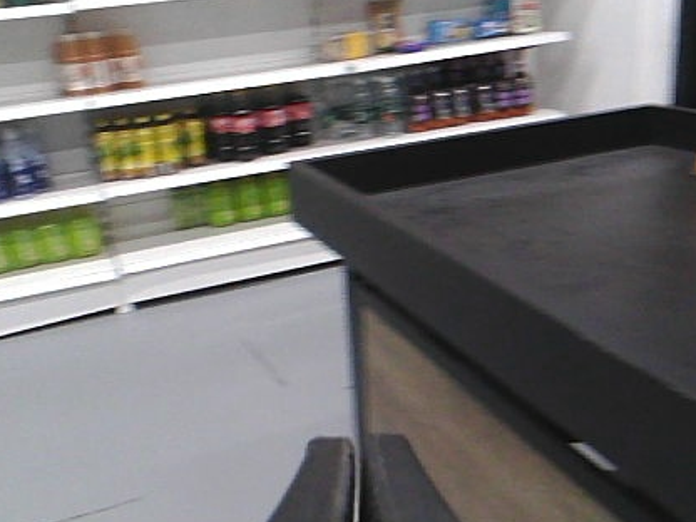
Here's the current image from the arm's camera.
Looking at the surface at column 522, row 519 and the surface at column 235, row 432, the camera sits closer to the surface at column 522, row 519.
The distance of the surface at column 383, row 496 from the surface at column 235, row 432 is about 196.6 cm.
Comparing how far the surface at column 693, row 181 and the surface at column 588, row 492 are from the camera, the farther is the surface at column 693, row 181.
Of the surface at column 383, row 496 and the surface at column 506, row 467, nearest the camera position is the surface at column 383, row 496.
Relative to the camera, the surface at column 638, row 171 sits at a depth of 137.7 cm.
The direct distance between the surface at column 522, row 519 and the surface at column 638, row 171 works out to 69.7 cm.
The surface at column 693, row 181 lies at a distance from the surface at column 588, row 492 of about 68.4 cm.
